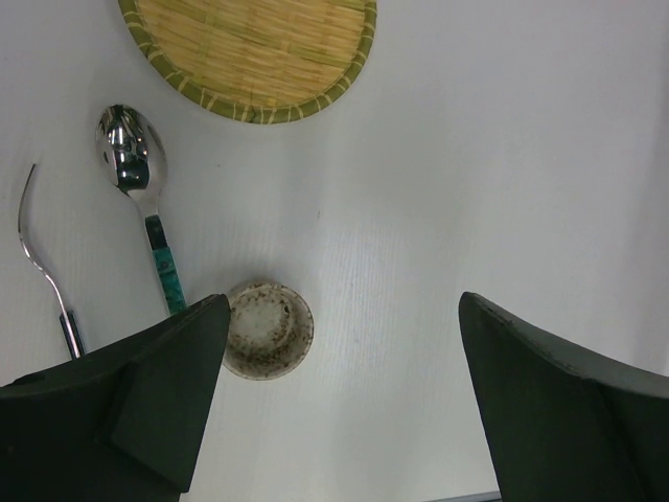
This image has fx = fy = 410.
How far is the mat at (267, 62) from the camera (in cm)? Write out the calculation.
Real span ≈ 15.3 cm
Endpoints: (150, 62), (365, 62)
Apparent span = 365 - 150 = 215 px
Depth = focal length · real span / apparent span = 410 · 15.3 / 215 = 29.2 cm
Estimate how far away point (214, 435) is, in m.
0.325
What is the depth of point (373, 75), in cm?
33.1
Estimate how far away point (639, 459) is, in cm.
5.9
